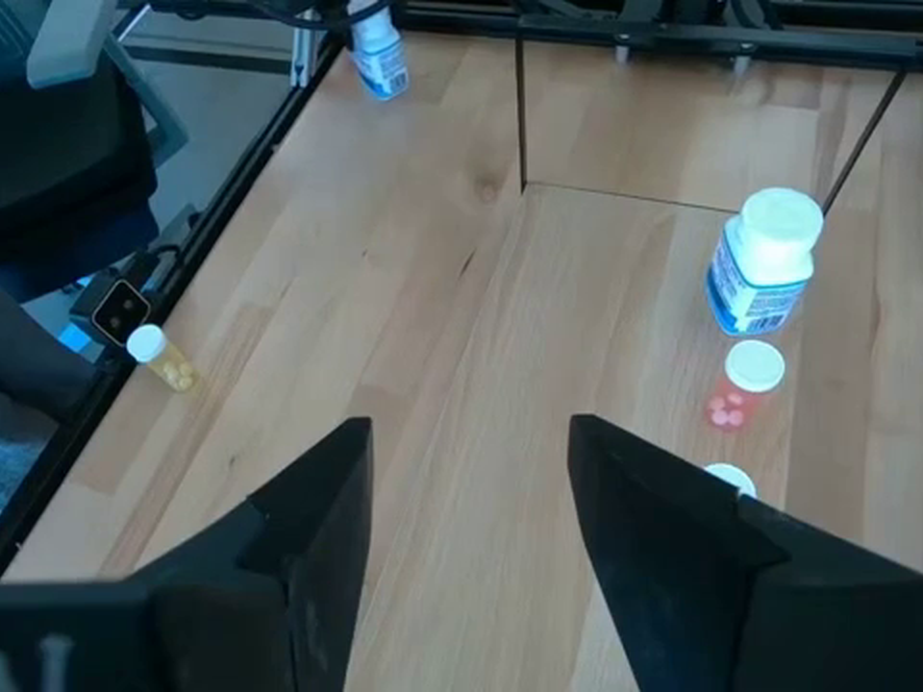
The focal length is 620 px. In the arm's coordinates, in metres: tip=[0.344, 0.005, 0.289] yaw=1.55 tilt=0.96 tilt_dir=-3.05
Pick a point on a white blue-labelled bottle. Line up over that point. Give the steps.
White blue-labelled bottle: at (758, 275)
Going straight down, the gripper lands at: (518, 654)
Offset right in the image ≈ 0.146 m
Offset up in the image ≈ 0.174 m
Image right, in the arm's axes = (cos(yaw), sin(yaw)) = (cos(1.55), sin(1.55)) = (0.021, 1.000)
Image up, in the arm's axes = (-sin(yaw), cos(yaw)) = (-1.000, 0.021)
Move = offset right × image right + offset up × image up = 0.146 × (0.021, 1.000) + 0.174 × (-1.000, 0.021) = (-0.171, 0.150) m
Target = tip + move = (0.344, 0.005) + (-0.171, 0.150) = (0.173, 0.155) m
Distance to move = √((-0.171)² + 0.150²) = 0.227 m
Lined up before moving (within 0.02 m)? 0.227 ≥ 0.02, so no
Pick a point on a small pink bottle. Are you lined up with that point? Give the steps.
Small pink bottle: at (754, 368)
Going straight down, the gripper lands at: (518, 654)
Offset right in the image ≈ 0.130 m
Offset up in the image ≈ 0.118 m
Image right, in the arm's axes = (cos(yaw), sin(yaw)) = (cos(1.55), sin(1.55)) = (0.021, 1.000)
Image up, in the arm's axes = (-sin(yaw), cos(yaw)) = (-1.000, 0.021)
Move = offset right × image right + offset up × image up = 0.130 × (0.021, 1.000) + 0.118 × (-1.000, 0.021) = (-0.115, 0.132) m
Target = tip + move = (0.344, 0.005) + (-0.115, 0.132) = (0.229, 0.137) m
Distance to move = √((-0.115)² + 0.132²) = 0.175 m
Lined up (within 0.02 m)? 0.175 ≥ 0.02, so no
